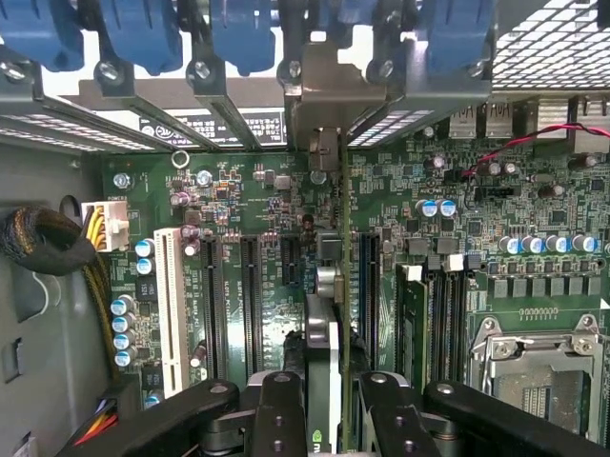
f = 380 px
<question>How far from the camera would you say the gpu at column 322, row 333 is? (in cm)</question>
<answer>about 13.4 cm</answer>
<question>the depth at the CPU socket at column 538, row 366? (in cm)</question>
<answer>about 20.6 cm</answer>
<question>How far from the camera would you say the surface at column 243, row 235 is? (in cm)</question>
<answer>about 19.4 cm</answer>
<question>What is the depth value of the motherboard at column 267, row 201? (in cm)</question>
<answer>about 19.4 cm</answer>
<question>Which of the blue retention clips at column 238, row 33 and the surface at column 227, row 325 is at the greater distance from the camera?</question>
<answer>the surface at column 227, row 325</answer>
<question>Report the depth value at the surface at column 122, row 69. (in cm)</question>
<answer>about 8.1 cm</answer>
